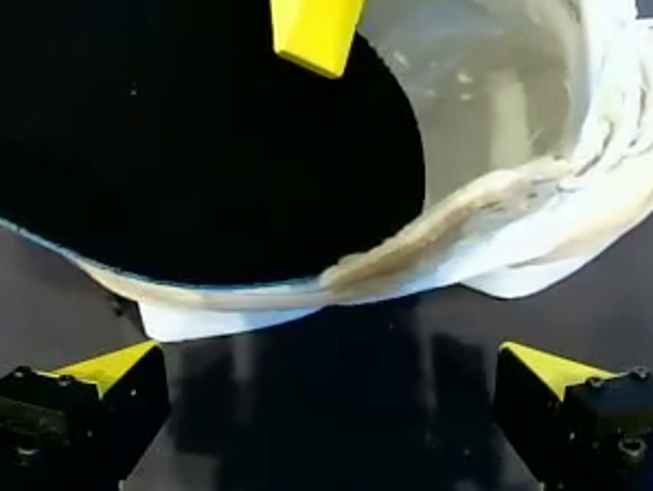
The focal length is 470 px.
The surface at (621, 362) has a depth from the camera of 0.184 meters.
Of the surface at (649, 356) and the surface at (209, 86), the camera is closer to the surface at (209, 86).
The estimated depth of the surface at (246, 397) from the camera is 0.185 meters.
Of the surface at (158, 55) and the surface at (266, 421), nearest the camera position is the surface at (158, 55).
Taking depth into account, the surface at (158, 55) and the surface at (200, 332) are 0.134 meters apart.
